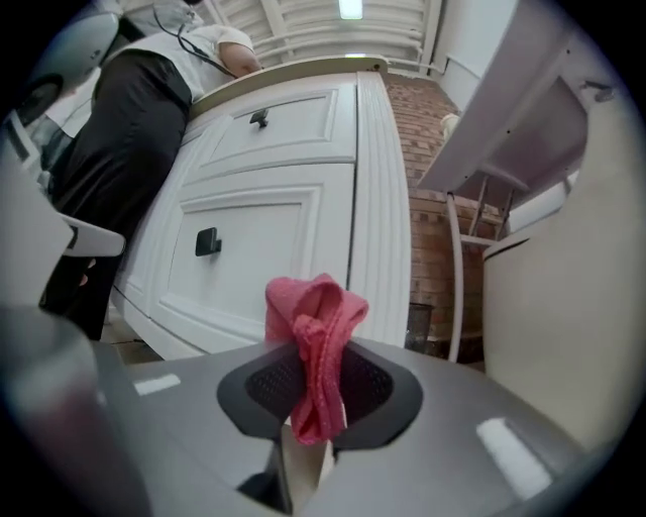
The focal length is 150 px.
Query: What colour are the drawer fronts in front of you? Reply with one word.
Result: White
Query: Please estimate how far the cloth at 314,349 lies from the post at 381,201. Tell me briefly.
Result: approx 137mm
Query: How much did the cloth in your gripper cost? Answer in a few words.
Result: Can't tell from the photo.
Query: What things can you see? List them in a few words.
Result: Cloth, cabinet, person, brick wall, ceiling light.
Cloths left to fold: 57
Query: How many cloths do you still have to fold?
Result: I still have 57 cloths to fold.
